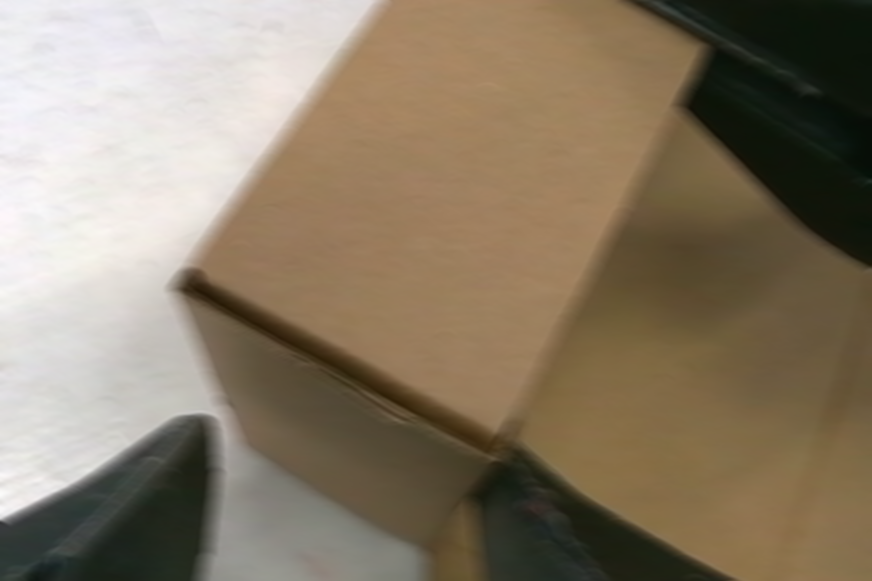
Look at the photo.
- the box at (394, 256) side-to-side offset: Right by 0.9 cm
